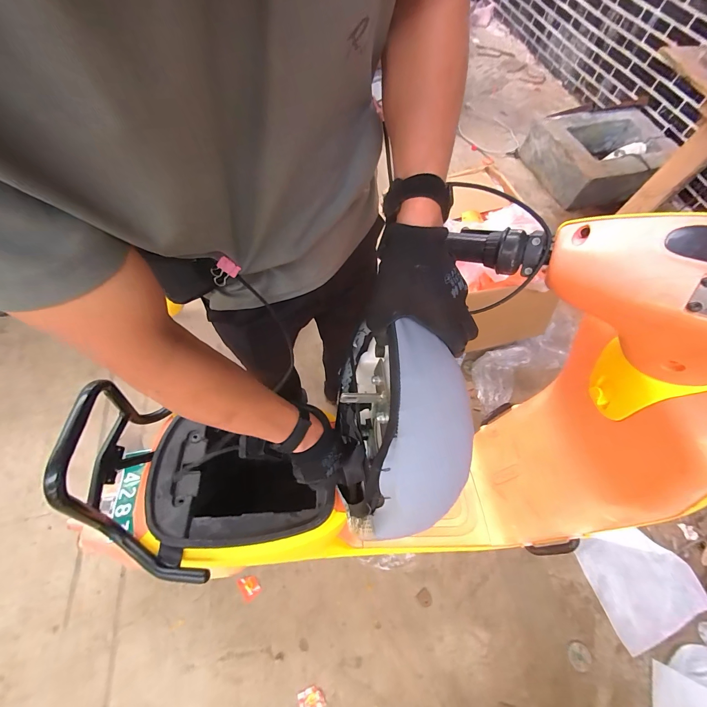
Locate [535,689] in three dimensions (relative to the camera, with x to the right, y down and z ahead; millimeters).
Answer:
(514, 948, 887)

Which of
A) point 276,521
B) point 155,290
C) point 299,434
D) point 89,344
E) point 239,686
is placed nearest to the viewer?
point 89,344

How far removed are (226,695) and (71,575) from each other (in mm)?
606

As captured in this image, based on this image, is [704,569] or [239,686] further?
[704,569]

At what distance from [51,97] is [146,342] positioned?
15.9cm

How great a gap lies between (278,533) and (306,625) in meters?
0.696

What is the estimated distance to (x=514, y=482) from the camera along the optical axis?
0.789m

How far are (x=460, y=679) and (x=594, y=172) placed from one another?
2395mm

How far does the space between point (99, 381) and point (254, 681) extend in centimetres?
97.2

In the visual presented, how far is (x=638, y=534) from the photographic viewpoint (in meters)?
1.086

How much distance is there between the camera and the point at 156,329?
26.6cm

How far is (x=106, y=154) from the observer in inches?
6.84

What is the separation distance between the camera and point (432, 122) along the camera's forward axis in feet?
0.914

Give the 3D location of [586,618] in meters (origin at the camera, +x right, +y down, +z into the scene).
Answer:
(0.714, 0.813, 0.965)

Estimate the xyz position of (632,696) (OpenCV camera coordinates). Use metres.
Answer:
(0.789, 0.971, 0.891)

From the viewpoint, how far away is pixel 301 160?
0.280 m

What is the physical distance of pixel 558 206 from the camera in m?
1.863

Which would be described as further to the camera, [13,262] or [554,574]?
[554,574]

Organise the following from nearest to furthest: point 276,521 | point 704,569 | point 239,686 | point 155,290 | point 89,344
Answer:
point 89,344 → point 155,290 → point 276,521 → point 239,686 → point 704,569

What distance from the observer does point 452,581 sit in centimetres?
101.5

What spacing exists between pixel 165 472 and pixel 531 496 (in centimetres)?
78.4

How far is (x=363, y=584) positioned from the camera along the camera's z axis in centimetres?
100.2

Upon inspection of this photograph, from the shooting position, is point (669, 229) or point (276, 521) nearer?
point (669, 229)
